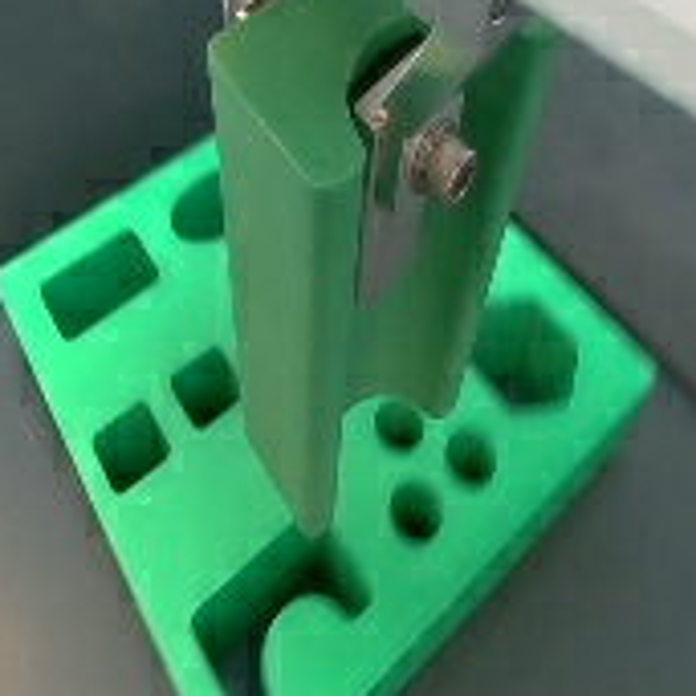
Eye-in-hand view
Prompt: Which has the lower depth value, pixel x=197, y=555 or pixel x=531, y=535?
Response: Pixel x=197, y=555

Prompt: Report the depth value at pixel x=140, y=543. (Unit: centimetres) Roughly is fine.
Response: 25cm

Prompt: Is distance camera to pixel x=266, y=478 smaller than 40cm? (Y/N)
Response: Y

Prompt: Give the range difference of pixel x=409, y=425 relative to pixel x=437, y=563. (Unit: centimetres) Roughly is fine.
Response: 4cm

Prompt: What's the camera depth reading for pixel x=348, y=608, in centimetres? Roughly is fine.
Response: 27cm

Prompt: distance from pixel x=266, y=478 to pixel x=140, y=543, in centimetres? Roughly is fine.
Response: 5cm

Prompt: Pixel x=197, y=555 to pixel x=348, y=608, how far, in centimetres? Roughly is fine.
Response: 7cm

